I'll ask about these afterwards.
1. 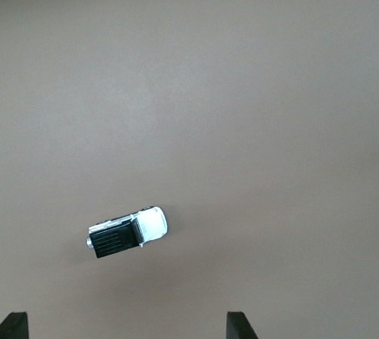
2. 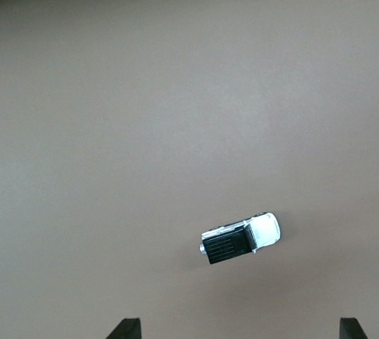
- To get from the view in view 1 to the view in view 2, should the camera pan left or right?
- Left.
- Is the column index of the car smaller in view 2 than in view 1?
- No.
